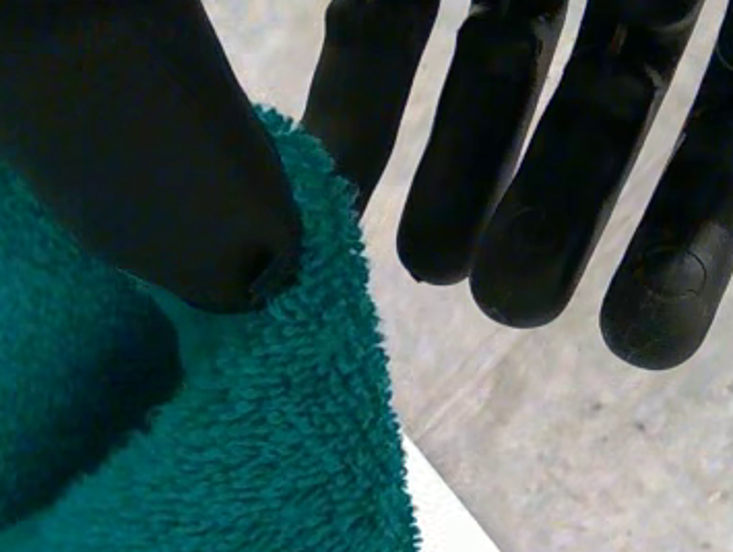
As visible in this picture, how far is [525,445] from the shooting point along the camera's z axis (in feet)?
2.295

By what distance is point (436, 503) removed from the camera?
27.16 inches

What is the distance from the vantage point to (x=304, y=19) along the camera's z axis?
0.882 meters

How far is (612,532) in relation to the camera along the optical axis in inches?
25.59

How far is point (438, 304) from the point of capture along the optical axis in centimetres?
76.1

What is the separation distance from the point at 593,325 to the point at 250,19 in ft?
1.680

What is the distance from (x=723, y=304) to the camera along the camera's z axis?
0.625 meters

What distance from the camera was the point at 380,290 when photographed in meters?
0.796

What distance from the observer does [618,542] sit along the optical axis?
64.6 centimetres

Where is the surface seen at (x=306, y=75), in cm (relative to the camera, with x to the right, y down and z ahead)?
(-6.1, -20.8, 87.3)

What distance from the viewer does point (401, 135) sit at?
0.800 metres

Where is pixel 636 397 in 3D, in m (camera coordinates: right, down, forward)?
(0.222, 0.100, 0.652)

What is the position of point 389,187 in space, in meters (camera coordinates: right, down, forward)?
(0.023, -0.085, 0.803)
